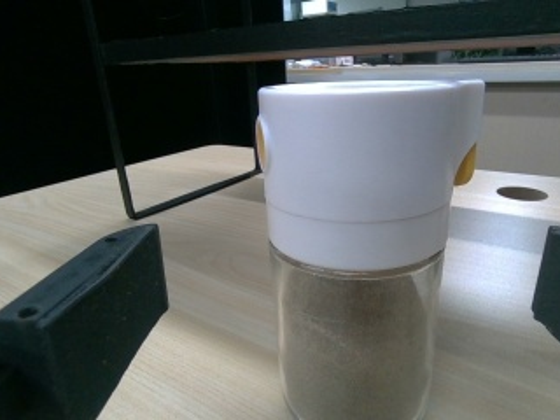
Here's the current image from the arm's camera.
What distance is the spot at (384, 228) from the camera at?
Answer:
11.8 centimetres
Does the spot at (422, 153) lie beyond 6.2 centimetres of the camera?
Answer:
yes
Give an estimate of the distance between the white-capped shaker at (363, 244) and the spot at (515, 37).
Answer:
16.9 centimetres
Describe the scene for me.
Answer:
A clear jar with a white lid and grey-brown powder inside stands on a light wood-grain table, between two dark gripper fingers. Behind it is a black-framed rack with a shelf across the top. The left background is very dark, and there's a round hole in the table on the right.
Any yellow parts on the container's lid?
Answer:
Yes, on its sides.
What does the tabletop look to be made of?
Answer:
It looks like light wood or a wood-grain laminate.
